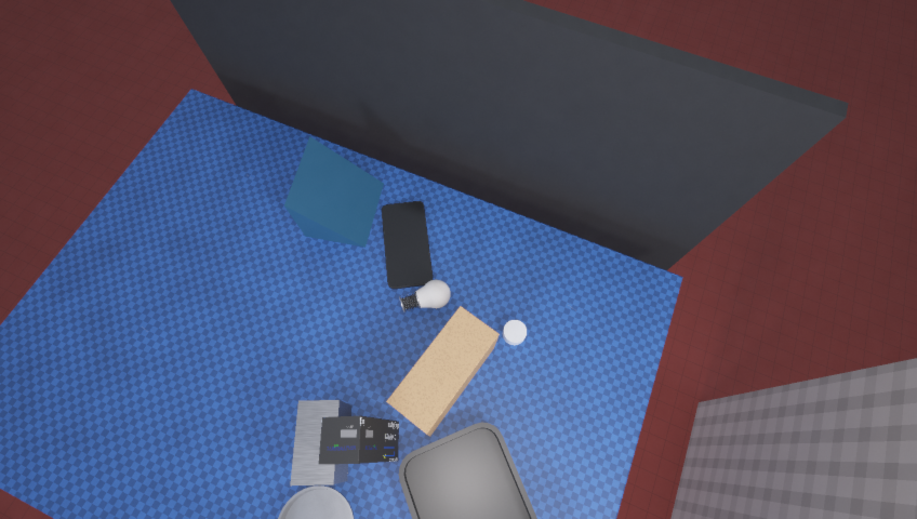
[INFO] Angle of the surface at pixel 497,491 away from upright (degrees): 90 degrees
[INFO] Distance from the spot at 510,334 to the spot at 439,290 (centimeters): 12.2 cm
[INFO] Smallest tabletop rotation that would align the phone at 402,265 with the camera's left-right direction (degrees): 82 degrees
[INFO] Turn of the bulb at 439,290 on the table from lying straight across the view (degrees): 18 degrees
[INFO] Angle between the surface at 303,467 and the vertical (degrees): 90 degrees
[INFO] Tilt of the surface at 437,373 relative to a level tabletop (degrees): 0 degrees
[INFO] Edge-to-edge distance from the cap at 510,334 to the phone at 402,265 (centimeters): 13.0 cm
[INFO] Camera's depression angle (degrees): 68 degrees
